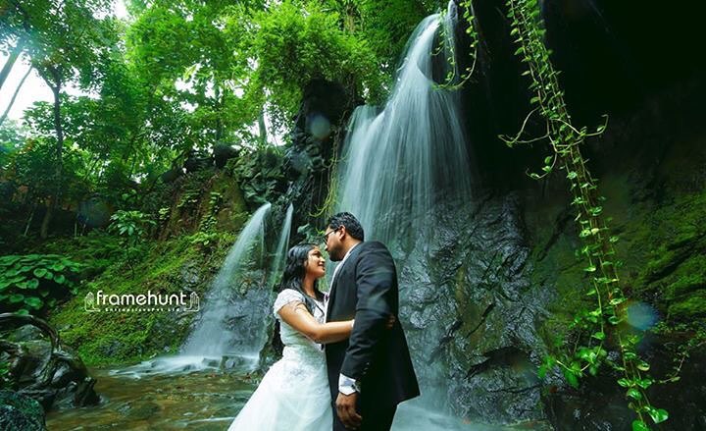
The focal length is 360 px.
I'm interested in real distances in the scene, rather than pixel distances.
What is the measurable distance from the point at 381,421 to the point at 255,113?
10.3 m

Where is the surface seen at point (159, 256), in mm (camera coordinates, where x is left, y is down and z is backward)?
(6324, 1345, -11617)

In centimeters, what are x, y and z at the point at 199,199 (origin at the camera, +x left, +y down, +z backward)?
(581, -59, -1347)

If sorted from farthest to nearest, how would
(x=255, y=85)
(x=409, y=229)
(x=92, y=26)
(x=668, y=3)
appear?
(x=92, y=26) > (x=255, y=85) > (x=409, y=229) > (x=668, y=3)

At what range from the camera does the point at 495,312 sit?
4.61 meters

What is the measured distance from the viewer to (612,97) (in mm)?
4695

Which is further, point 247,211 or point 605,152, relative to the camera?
point 247,211

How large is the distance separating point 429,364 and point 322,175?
496cm

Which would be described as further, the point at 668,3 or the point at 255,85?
the point at 255,85

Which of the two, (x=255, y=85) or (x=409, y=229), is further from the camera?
(x=255, y=85)

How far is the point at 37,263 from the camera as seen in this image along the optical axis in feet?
33.5

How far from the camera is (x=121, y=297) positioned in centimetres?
985

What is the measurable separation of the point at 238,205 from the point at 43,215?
30.4 ft

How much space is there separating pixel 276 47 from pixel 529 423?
7.58 m

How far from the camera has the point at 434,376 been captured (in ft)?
14.8

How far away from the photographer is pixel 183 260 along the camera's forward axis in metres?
10.6

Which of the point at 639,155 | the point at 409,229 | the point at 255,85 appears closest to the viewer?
the point at 639,155

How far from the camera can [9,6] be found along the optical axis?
9.17 m

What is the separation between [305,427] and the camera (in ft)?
6.59

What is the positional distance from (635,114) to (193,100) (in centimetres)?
1583

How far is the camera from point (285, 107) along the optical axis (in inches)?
391

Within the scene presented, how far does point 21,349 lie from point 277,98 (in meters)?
6.87

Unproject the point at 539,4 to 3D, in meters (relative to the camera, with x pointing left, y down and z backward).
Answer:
(-2.06, -2.32, -3.92)
